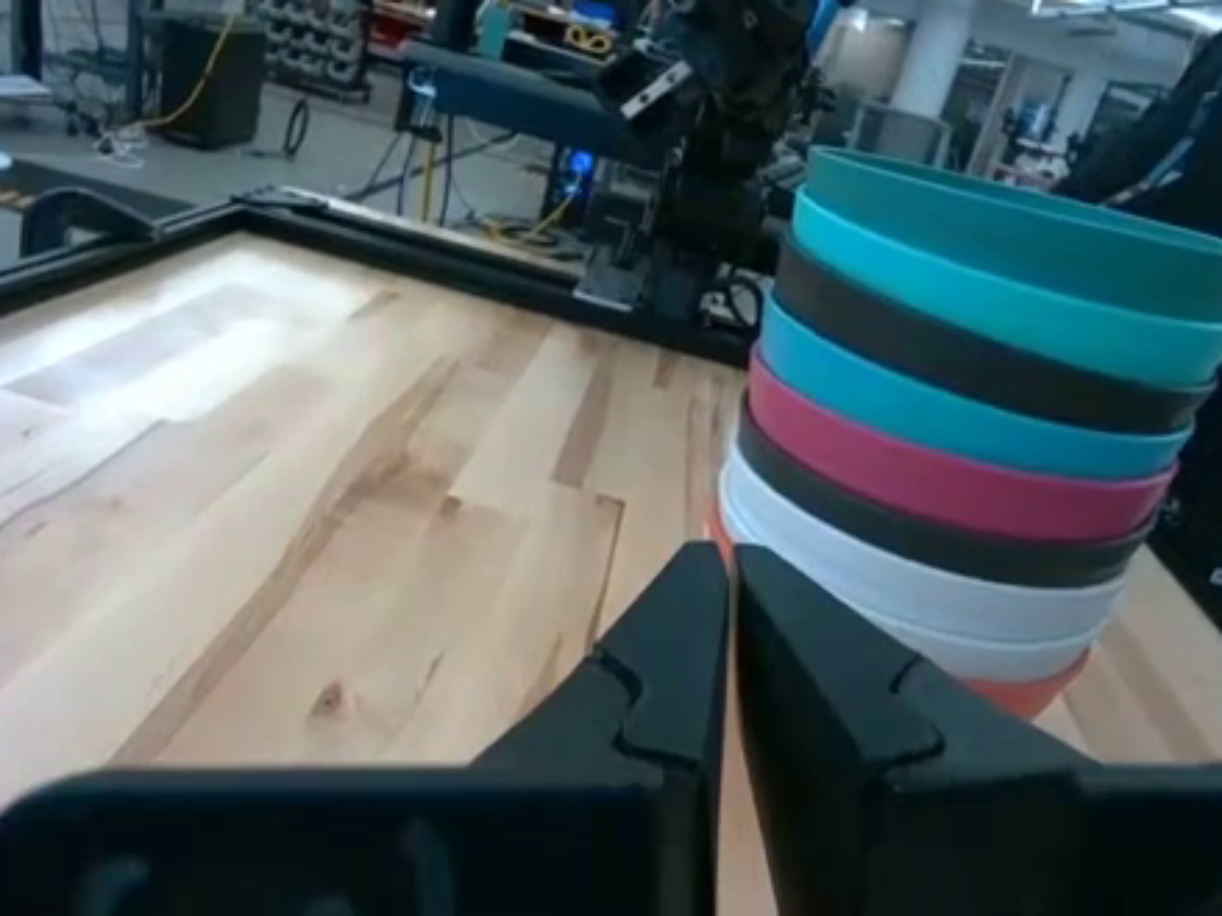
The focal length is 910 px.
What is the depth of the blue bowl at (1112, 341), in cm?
23.3
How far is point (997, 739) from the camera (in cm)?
6.1
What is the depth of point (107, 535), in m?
0.32
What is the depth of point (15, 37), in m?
3.57
